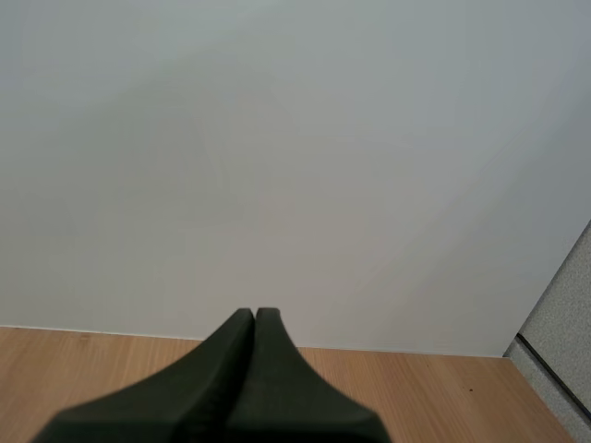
Which is nearer to us in this shot, the grey panel located at (559, 351) or the surface at (575, 153)? Reply in plain English. Going with the surface at (575, 153).
Tell me how far into the scene the surface at (236, 255) sits, measured from the camera. Give it in meters. Reply in plain English. I'd estimate 0.361 meters.
What is the true 3D distance from the surface at (105, 214) to the grey panel located at (559, 351)? Give it in meters. Reply in plain English. About 0.535 meters apart.
